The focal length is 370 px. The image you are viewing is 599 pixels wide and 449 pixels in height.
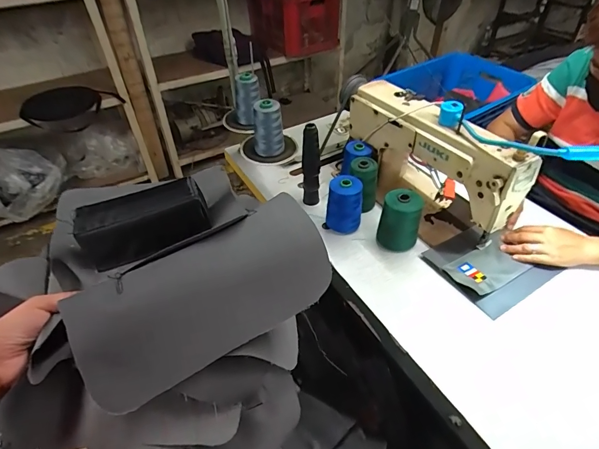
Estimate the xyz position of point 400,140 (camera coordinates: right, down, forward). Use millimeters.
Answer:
(219, -182, 794)

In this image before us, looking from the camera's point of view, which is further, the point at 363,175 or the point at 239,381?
the point at 363,175

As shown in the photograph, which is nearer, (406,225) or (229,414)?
(229,414)

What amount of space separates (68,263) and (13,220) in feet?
5.841

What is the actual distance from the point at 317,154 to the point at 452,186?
1.204ft

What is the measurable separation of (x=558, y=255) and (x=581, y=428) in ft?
1.011

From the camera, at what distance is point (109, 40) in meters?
1.652

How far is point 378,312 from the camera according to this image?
65.0 cm

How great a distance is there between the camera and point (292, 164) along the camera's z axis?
994 mm

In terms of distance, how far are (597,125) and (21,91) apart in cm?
237.2

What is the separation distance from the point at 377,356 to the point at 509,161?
41.2cm

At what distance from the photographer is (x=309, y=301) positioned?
1.150 feet

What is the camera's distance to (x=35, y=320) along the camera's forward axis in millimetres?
341

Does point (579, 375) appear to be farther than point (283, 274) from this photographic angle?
Yes

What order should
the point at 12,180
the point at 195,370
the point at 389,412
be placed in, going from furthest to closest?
the point at 12,180 → the point at 389,412 → the point at 195,370

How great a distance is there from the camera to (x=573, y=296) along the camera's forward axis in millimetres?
669

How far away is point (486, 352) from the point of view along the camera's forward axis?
0.594 metres

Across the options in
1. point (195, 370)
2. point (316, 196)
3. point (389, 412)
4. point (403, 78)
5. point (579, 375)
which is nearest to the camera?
point (195, 370)

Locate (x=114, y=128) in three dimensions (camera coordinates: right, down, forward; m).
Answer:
(-0.995, -0.519, 1.975)

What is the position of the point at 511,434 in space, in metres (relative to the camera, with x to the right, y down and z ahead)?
(0.291, 0.289, 0.504)

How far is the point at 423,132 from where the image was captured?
72.6 cm

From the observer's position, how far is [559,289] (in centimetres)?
67.8

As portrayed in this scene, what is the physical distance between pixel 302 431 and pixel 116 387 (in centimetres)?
51.0
